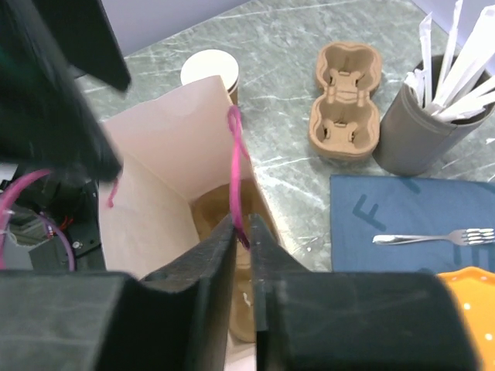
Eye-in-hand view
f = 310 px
the fork seen at <433, 238> distance along gripper axis - 6 in
the orange plate seen at <472, 309> horizontal offset from tool tip - right 1 in
the fork seen at <433, 238> horizontal side vs hand - right
